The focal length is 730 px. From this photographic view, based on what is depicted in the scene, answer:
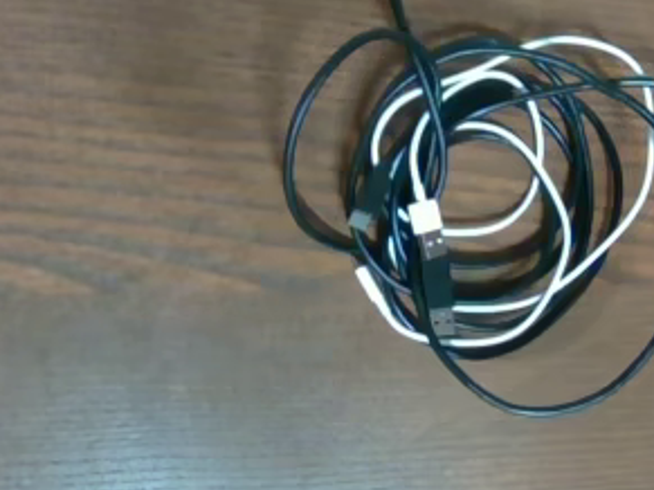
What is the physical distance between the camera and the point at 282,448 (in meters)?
0.341

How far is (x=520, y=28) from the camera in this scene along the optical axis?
1.217ft

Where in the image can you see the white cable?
(650, 169)

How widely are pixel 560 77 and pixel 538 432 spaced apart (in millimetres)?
183

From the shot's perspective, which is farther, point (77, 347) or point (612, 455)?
point (612, 455)

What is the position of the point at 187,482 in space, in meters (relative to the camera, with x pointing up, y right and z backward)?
(-0.108, -0.062, -0.334)

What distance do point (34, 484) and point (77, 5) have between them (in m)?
0.209

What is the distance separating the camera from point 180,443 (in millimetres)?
334

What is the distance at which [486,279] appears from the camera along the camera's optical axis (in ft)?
1.181

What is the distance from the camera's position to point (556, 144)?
1.216ft

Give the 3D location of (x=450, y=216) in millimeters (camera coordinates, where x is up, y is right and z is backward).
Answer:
(14, 62, -359)

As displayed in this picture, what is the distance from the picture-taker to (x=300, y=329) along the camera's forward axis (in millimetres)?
345

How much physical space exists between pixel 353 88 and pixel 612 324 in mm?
180

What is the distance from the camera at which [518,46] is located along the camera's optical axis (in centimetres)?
35.3

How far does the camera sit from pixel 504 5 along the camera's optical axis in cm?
37.0

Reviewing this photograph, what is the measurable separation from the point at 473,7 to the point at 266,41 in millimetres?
105
